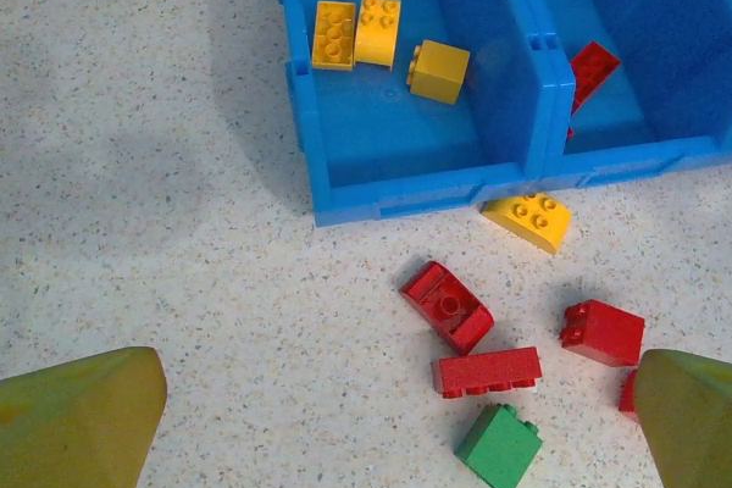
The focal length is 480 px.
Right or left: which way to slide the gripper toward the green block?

Right

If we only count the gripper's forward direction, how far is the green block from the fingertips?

0.116 meters

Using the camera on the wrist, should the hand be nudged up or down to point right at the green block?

Down

